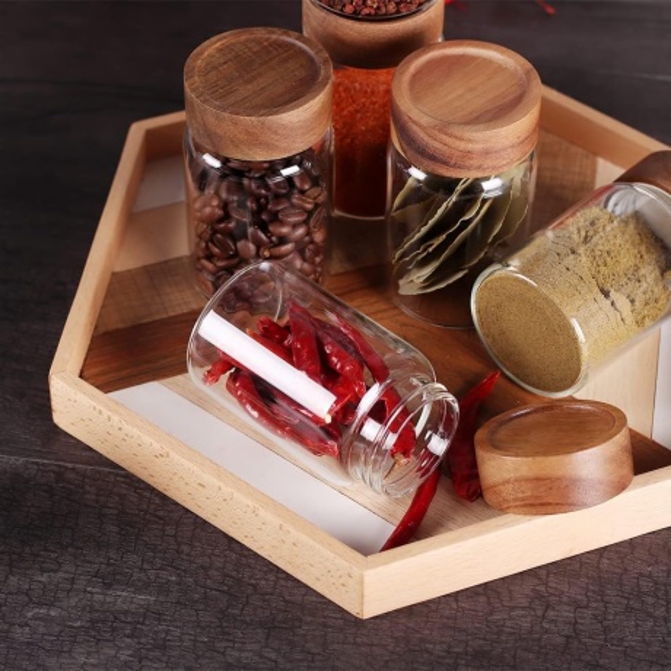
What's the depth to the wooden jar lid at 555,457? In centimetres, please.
92.5 cm
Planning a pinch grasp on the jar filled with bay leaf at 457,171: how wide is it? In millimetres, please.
61 mm
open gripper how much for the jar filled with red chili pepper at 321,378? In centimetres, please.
6.4 cm
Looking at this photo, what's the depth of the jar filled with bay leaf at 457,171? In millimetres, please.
970 mm
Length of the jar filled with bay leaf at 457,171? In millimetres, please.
119 mm
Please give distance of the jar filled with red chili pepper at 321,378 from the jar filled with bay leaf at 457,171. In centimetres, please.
10.4 cm
